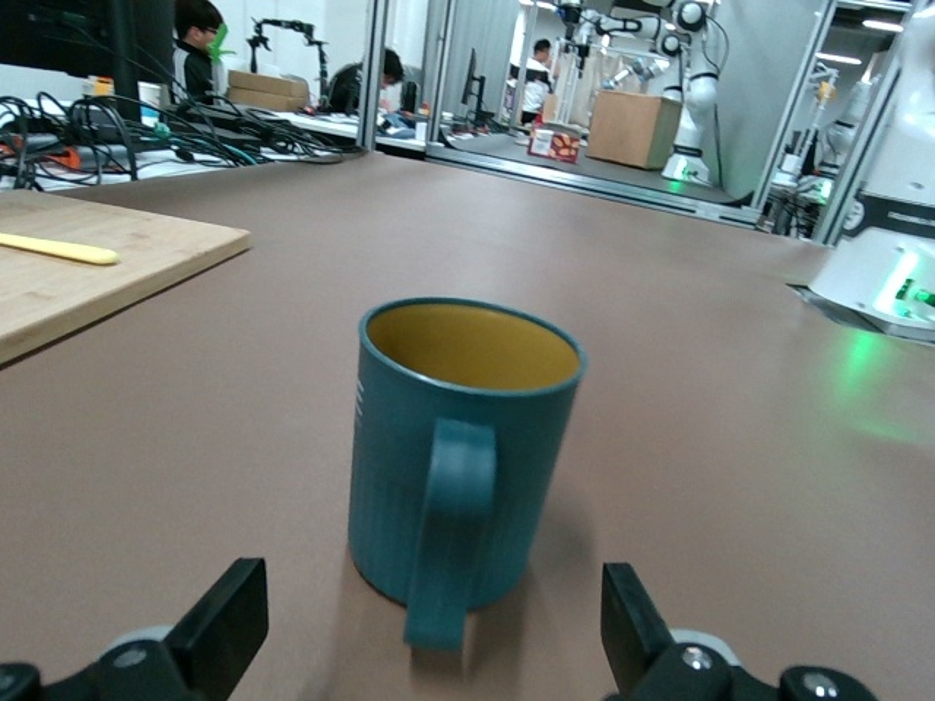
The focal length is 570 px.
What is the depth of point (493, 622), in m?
0.203
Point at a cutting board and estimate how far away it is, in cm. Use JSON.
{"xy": [50, 295], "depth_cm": 35.3}
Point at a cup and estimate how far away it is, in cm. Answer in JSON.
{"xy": [433, 390], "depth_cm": 16.5}
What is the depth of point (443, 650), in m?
0.190
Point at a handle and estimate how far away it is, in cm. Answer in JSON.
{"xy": [462, 470], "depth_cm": 15.1}
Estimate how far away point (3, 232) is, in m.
0.436
